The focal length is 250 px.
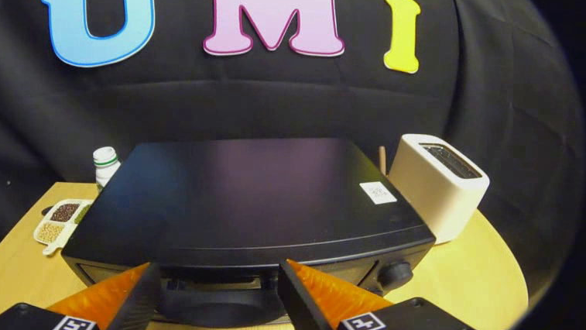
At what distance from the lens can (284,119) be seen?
677mm

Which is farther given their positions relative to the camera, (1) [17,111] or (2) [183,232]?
(1) [17,111]

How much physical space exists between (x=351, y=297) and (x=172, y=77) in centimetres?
60.8

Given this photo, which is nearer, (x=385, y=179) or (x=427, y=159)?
(x=385, y=179)

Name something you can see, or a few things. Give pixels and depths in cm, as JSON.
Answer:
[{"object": "toaster oven", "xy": [247, 206], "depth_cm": 22.5}]

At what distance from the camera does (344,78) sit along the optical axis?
67.5cm

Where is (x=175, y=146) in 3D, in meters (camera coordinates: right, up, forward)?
(-0.155, 0.028, 0.310)

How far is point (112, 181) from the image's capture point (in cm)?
22.6

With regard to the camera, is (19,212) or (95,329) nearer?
(95,329)

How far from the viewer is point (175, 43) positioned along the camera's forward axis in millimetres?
483

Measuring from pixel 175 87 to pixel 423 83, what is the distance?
31.77 inches

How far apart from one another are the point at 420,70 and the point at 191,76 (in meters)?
0.74

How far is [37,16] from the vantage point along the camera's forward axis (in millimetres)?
270

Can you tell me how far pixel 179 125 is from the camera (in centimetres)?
58.8

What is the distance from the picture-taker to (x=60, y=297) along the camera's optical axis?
0.716 feet

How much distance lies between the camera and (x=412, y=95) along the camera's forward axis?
2.576 feet

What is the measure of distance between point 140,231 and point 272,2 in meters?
0.62

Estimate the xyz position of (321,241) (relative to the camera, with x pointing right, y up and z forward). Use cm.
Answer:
(2.6, -7.0, 19.8)
